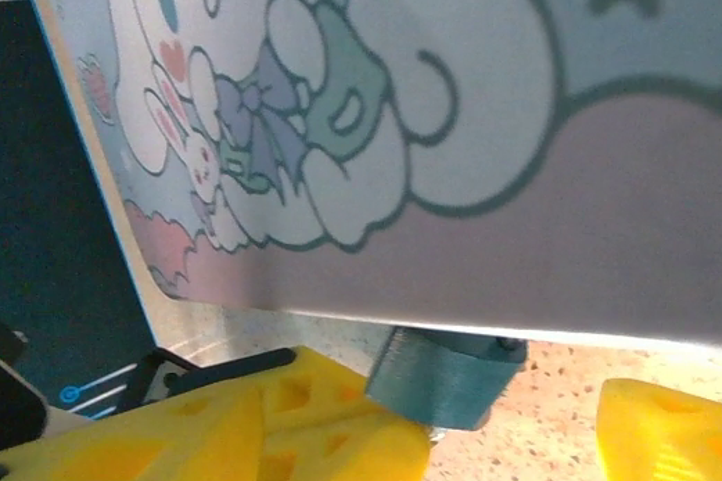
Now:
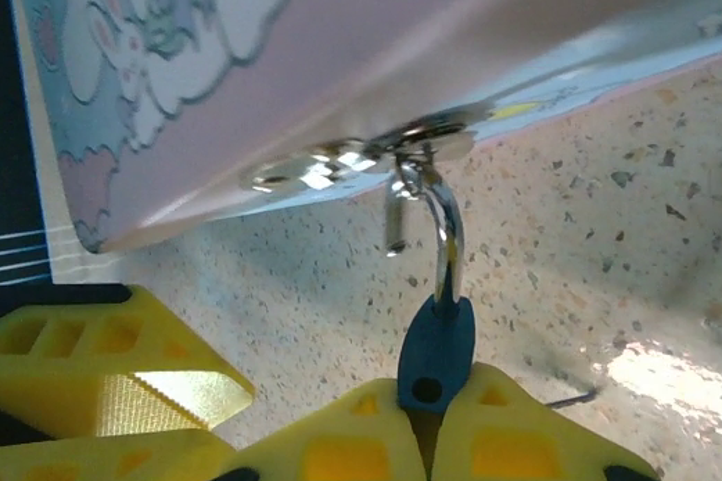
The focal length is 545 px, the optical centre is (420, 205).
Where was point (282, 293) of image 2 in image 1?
hidden
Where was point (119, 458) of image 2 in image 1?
moved
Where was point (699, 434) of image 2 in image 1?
out of view
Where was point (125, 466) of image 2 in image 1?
moved
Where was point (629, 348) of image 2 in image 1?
out of view
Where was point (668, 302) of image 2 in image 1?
out of view
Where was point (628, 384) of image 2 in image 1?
out of view
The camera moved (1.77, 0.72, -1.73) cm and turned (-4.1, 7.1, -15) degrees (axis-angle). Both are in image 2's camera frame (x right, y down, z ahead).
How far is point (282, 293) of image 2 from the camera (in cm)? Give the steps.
Same point in image 1: hidden, so can't triangulate
Depth by eye ≈ 21.6 cm
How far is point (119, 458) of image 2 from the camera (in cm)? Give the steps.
Same point in image 1: it moved, so can't triangulate
Depth by eye ≈ 10.1 cm
